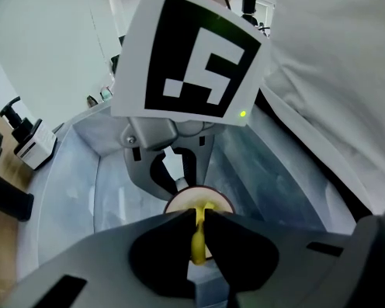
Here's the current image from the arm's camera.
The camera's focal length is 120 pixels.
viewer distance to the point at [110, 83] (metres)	1.320
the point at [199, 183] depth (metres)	0.153
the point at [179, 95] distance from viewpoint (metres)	0.070
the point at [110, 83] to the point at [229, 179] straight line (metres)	1.953
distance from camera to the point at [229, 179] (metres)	0.227
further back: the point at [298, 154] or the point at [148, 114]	point at [298, 154]
